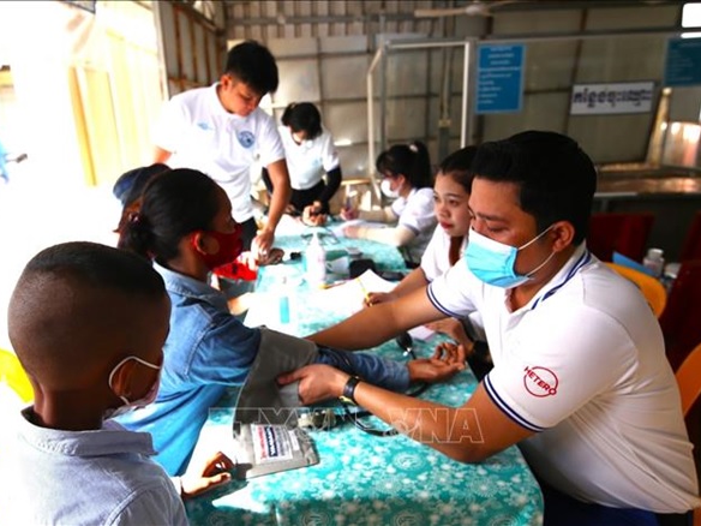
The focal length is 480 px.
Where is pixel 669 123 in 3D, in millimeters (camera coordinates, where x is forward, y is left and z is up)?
(5465, -3630, 1593)

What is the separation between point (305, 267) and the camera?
2280 millimetres

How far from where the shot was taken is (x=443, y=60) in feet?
22.2

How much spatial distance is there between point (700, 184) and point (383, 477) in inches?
191

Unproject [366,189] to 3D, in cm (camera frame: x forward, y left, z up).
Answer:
(649, -22, 100)

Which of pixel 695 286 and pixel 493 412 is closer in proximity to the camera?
pixel 493 412

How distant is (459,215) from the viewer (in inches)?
75.0

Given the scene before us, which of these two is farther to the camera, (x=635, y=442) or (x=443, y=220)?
(x=443, y=220)

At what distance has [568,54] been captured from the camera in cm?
616

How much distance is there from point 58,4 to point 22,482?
2901 mm

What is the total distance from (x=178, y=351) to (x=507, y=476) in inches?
29.9

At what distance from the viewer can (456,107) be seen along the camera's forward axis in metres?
6.95

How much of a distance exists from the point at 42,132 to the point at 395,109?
4243 millimetres

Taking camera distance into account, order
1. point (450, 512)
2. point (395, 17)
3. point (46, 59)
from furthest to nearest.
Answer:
point (395, 17) > point (46, 59) > point (450, 512)

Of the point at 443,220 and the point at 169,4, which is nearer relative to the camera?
the point at 443,220

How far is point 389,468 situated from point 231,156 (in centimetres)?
210

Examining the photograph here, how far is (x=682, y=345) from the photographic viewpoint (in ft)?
7.11

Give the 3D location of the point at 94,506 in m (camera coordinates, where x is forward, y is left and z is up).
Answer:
(0.62, 0.33, -0.32)

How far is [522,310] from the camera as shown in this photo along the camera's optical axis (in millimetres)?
1116

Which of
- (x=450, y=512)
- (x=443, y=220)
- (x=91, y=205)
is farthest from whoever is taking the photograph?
(x=91, y=205)

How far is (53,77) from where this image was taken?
9.18ft

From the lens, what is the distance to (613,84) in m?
4.72

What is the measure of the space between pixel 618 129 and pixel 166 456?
6985 millimetres
